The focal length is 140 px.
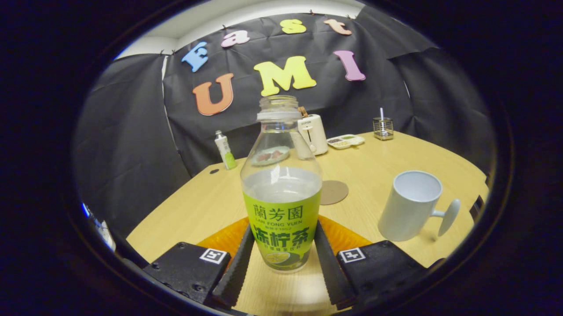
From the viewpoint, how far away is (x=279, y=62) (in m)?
0.674

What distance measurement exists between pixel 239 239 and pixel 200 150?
94.2 cm

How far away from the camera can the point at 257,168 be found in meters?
0.093

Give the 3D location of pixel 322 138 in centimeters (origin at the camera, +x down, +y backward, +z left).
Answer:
(-9.5, -51.2, -13.8)

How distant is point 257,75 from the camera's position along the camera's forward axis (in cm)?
71.3

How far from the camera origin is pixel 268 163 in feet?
0.303

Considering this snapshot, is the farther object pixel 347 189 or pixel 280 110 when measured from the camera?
pixel 347 189

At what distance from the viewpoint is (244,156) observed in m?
0.859

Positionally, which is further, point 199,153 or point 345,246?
point 199,153

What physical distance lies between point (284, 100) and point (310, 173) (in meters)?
0.062

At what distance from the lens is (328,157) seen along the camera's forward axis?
0.497m

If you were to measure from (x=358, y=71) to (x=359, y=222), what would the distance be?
97.4 cm

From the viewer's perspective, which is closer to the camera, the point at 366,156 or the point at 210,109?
the point at 366,156

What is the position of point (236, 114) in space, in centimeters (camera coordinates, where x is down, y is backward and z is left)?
(-32.3, -77.7, 29.4)

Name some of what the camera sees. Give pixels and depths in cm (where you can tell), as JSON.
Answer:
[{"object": "bench", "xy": [193, 206], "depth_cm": 33.4}, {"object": "white cup", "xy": [410, 205]}, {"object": "bottle", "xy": [281, 193], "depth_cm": 8.7}, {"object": "round coaster", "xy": [334, 192], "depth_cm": 27.5}]

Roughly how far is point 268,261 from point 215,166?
807 mm

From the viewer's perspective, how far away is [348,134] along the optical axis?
672 mm

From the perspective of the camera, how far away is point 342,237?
91 millimetres
